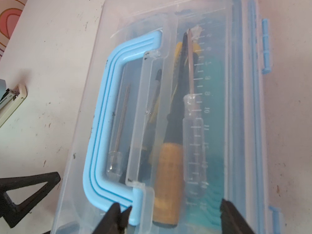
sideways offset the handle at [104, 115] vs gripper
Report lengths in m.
left 0.048 meters
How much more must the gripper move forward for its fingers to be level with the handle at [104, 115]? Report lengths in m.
0.080 meters
